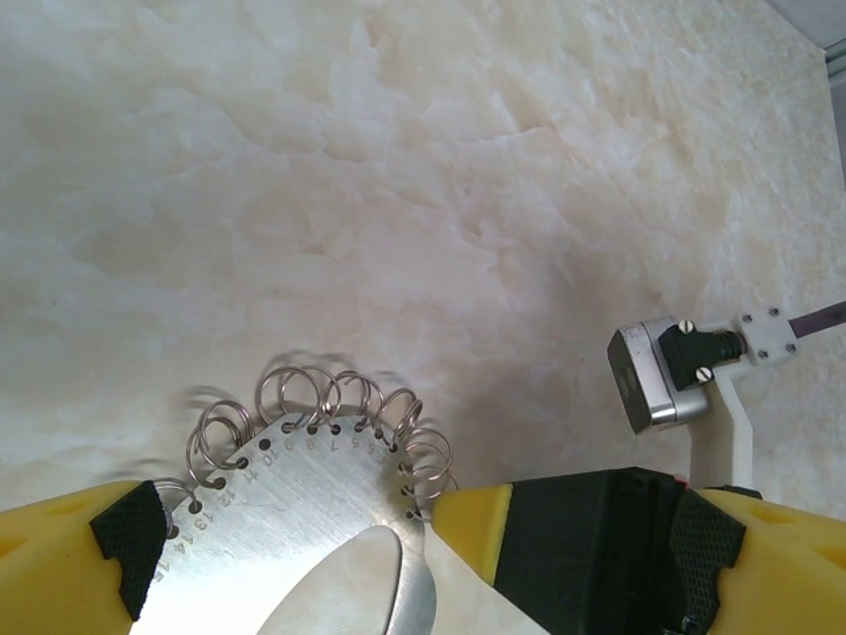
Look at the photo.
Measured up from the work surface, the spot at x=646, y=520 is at 7.8 centimeters.
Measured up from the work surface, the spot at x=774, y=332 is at 10.9 centimeters.
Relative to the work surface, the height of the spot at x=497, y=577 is 4.6 centimeters.
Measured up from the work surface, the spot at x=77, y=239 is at 0.0 centimeters.
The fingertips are 10.9 centimeters off the work surface.
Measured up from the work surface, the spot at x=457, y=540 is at 2.8 centimeters.
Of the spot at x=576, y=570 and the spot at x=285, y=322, the spot at x=576, y=570 is higher.
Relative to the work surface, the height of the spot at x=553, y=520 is 5.9 centimeters.
